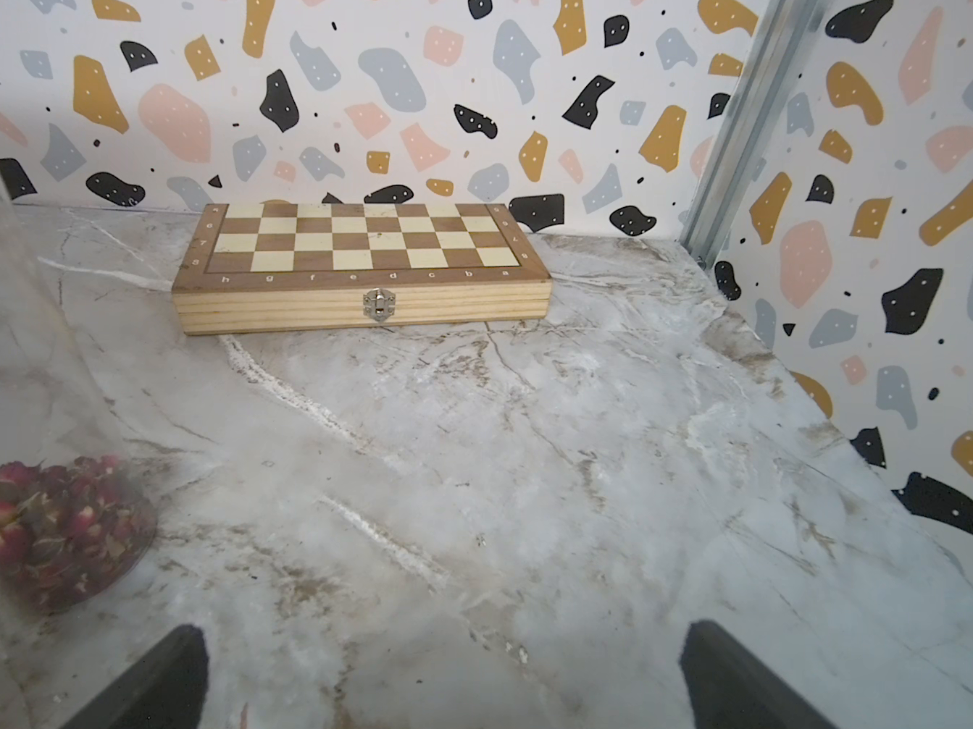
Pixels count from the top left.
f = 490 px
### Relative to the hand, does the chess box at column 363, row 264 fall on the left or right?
left

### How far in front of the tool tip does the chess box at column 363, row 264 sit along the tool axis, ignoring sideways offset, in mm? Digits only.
257

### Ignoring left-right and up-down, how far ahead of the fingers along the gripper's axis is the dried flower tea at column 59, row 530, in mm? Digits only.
61

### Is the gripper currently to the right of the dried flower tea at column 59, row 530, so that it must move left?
yes

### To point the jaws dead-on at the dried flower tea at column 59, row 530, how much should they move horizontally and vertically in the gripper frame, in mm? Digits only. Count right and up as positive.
-132, -31

